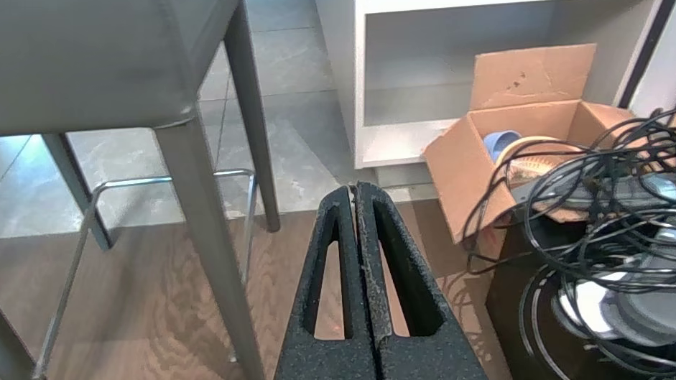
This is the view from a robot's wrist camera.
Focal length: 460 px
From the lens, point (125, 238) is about 105 cm away.
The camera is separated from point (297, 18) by 205 cm.
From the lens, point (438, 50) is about 128 cm away.
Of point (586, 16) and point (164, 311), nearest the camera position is point (164, 311).
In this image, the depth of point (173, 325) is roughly 86 cm.
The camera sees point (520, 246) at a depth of 71 cm.
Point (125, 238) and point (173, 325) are 29 cm apart.
